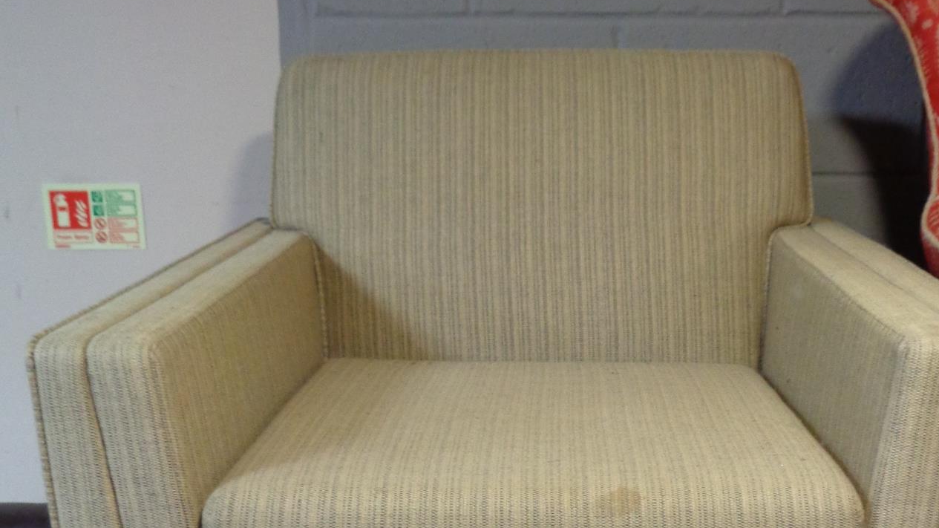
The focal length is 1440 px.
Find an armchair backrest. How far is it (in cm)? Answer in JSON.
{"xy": [543, 201], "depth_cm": 159.2}
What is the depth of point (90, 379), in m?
1.118
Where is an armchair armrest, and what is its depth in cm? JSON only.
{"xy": [904, 431], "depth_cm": 114.1}
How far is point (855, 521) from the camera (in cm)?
116.0
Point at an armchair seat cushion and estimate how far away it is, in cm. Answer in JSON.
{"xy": [533, 474], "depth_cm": 118.1}
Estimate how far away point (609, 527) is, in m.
1.151
